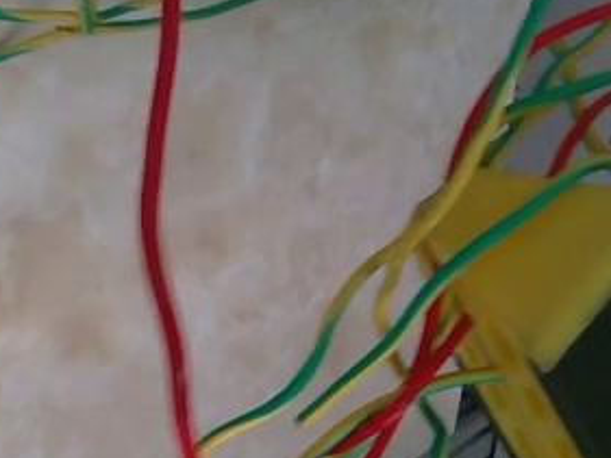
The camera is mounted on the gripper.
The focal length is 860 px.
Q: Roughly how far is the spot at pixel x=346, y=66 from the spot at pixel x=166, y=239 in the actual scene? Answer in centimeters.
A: about 13 centimeters
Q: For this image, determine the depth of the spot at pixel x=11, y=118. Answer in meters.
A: about 0.24 meters
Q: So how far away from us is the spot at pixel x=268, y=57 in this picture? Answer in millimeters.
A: about 339 millimeters
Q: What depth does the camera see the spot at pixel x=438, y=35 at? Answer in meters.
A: about 0.45 meters
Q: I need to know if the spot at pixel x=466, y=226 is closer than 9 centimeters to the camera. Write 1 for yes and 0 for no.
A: 0
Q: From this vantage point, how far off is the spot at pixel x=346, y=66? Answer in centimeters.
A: about 39 centimeters
